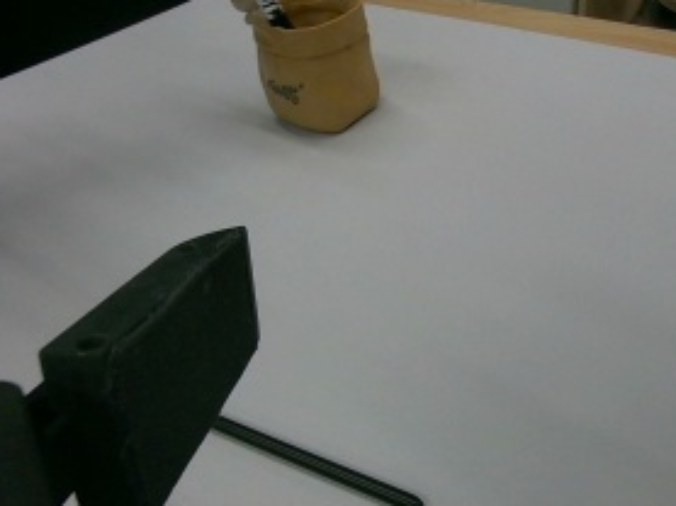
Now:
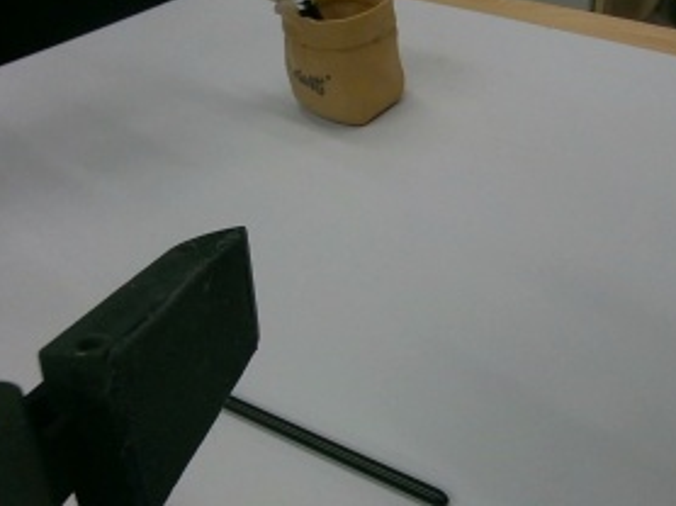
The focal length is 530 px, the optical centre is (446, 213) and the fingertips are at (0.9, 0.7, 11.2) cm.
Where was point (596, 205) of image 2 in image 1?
[579, 205]
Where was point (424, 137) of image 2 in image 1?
[401, 142]
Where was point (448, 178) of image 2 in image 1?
[426, 182]
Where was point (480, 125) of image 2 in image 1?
[457, 128]
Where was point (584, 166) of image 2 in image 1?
[565, 166]
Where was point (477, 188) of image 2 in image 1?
[456, 191]
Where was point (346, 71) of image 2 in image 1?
[319, 79]
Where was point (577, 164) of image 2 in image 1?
[558, 164]
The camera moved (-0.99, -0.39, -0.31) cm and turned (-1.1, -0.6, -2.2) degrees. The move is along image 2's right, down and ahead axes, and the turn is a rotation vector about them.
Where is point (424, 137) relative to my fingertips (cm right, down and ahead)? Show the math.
Same point in image 1: (401, 142)
Lens distortion: small
Corrected for the turn = (401, 142) rotated by (1.1, 0.6, 2.2) degrees = (409, 130)
Shift in x = 409 - 424 = -15 px
Pixels from centre = 409 - 446 = -37 px
Depth = (focal length × move right - pixels from centre × move ahead) / shift = (530 × (-0.99) - (-37) × (-0.31)) / (-15) = (-524.7 - 11.47) / (-15) = -536.17 / (-15) = 35.7 cm
Right of the camera = (x - centre x) × depth / focal length = (424 - 446) × 35.7 / 530 = -1.5 cm
Down from the camera = (y - centre y) × depth / focal length = (137 - 213) × 35.7 / 530 = -5.1 cm
From the fingertips = (right, down, depth) - fingertips = (-1.5, -5.1, 35.7) - (0.9, 0.7, 11.2) = (-2.4, -5.8, 24.5) cm
Would the fingertips close on that exact spot? no
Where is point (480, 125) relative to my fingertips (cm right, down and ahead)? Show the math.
Same point in image 1: (457, 128)
Lens distortion: small
Corrected for the turn = (457, 128) rotated by (1.1, 0.6, 2.2) degrees = (466, 118)
Shift in x = 466 - 480 = -14 px
Pixels from centre = 466 - 446 = 20 px
Depth = (focal length × move right - pixels from centre × move ahead) / shift = (530 × (-0.99) - 20 × (-0.31)) / (-14) = (-524.7 - (-6.2)) / (-14) = -518.5 / (-14) = 37.0 cm
Right of the camera = (x - centre x) × depth / focal length = (480 - 446) × 37.0 / 530 = 2.4 cm
Down from the camera = (y - centre y) × depth / focal length = (125 - 213) × 37.0 / 530 = -6.1 cm
From the fingertips = (right, down, depth) - fingertips = (2.4, -6.1, 37.0) - (0.9, 0.7, 11.2) = (1.5, -6.8, 25.8) cm
Would the fingertips close on that exact spot? no
